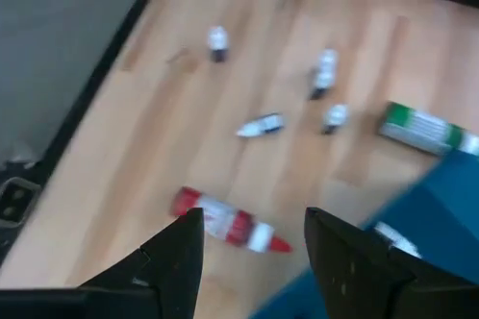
Which way is the red food coloring bottle at (230,226) from the gripper, left or right?
Left.
Give me the side offset to the green bottle at (430,130), measured from the fingertips. Roughly is fine.
7 inches right.
Is the red food coloring bottle at (230,226) still farther away than 3 inches along the line the tool tip is pointing? Yes or no?
Yes.
Question for the scene: gripper goes 3.6 inches ahead in its facing direction — is the green bottle at (430,130) still beyond it? Yes or no?
Yes.
